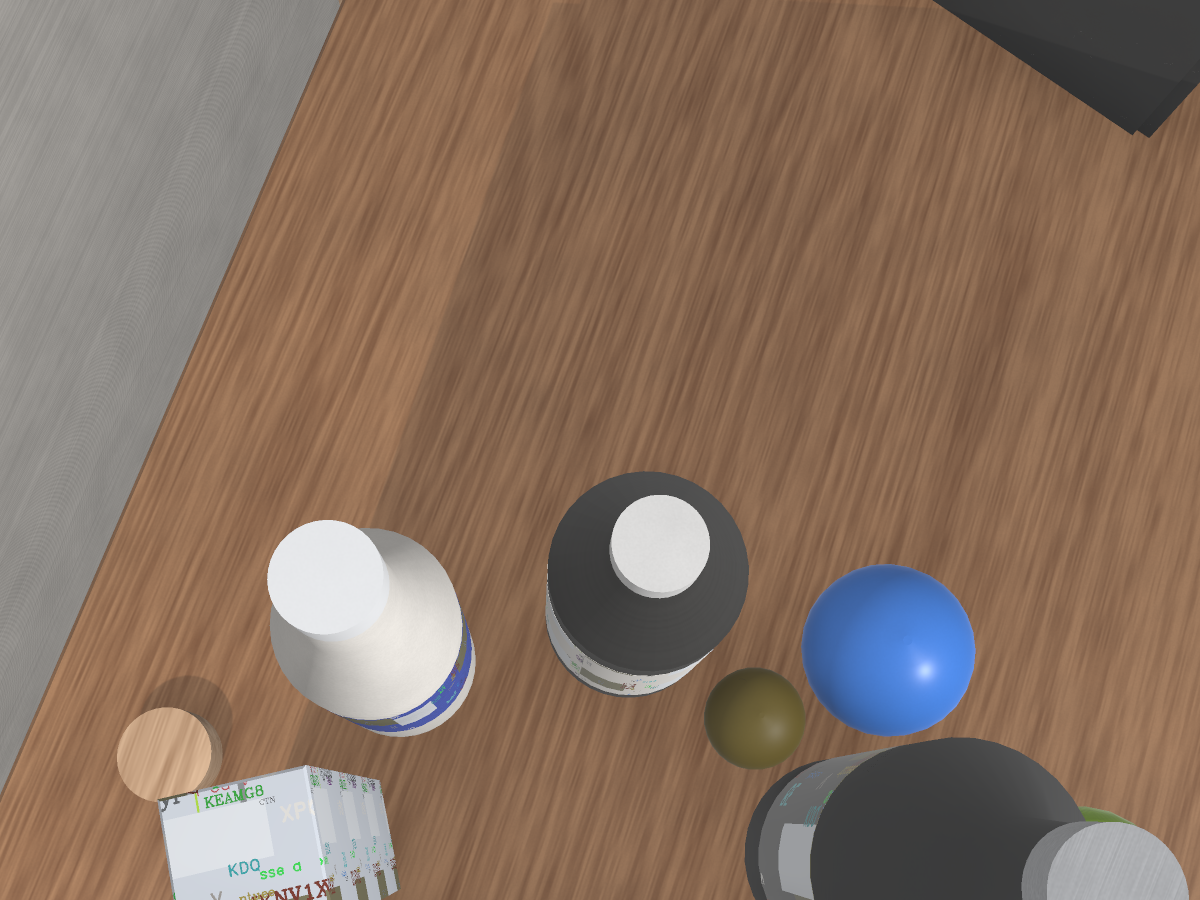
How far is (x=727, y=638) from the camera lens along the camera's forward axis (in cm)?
62.9

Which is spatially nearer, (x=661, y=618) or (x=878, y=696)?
(x=661, y=618)

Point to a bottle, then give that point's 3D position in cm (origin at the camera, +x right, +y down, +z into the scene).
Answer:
(643, 582), at (1.3, 4.0, 46.0)

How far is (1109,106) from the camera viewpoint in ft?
2.24

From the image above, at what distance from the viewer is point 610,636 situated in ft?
1.63

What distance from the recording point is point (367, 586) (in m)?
0.40

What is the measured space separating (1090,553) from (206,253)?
3.144 feet

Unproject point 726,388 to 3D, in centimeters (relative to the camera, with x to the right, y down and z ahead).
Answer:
(5.4, -2.6, 65.3)

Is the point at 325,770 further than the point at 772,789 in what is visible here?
No

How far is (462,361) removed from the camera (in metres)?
0.65

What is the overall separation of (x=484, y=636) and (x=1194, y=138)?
388 millimetres

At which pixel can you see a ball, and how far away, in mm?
[754,718], 582 mm

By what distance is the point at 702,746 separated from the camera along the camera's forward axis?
618mm

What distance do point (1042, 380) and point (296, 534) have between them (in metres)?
0.38

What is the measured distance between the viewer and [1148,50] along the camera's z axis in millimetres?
634

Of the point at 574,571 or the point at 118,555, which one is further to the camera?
the point at 118,555

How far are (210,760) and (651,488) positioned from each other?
0.21m

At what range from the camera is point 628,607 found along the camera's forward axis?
1.589ft

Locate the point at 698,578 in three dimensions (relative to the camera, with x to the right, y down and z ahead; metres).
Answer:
(0.031, 0.041, 0.483)
